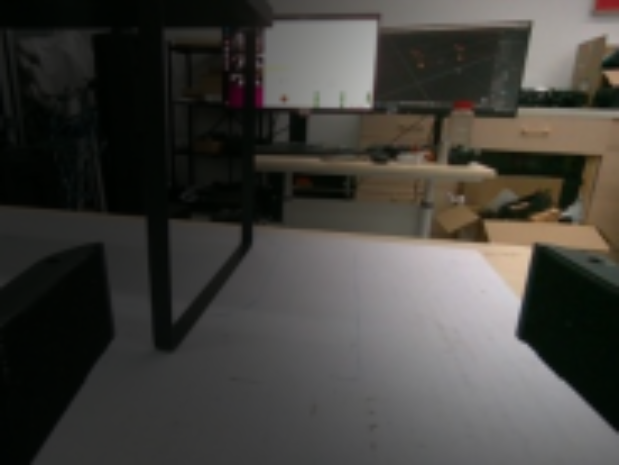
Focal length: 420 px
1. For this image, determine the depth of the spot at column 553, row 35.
2.65 m.
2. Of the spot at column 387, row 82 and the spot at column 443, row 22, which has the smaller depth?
The spot at column 387, row 82.
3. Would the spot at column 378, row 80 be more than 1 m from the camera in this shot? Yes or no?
Yes.
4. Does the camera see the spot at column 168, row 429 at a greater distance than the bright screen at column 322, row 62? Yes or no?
No.
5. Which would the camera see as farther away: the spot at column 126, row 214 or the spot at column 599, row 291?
The spot at column 126, row 214.
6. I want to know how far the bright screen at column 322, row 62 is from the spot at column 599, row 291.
1.66 m.
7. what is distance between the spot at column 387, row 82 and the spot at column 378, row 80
0.04 m.
